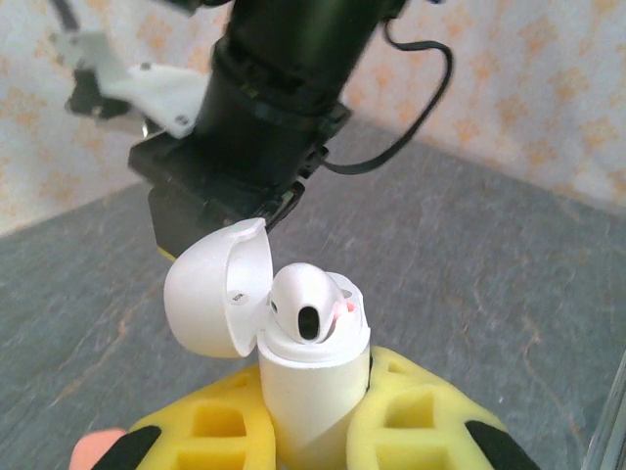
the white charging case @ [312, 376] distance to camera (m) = 0.062
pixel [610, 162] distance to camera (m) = 0.629
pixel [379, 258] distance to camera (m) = 0.529
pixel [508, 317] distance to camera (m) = 0.453
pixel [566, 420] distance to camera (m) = 0.360
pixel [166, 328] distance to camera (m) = 0.436
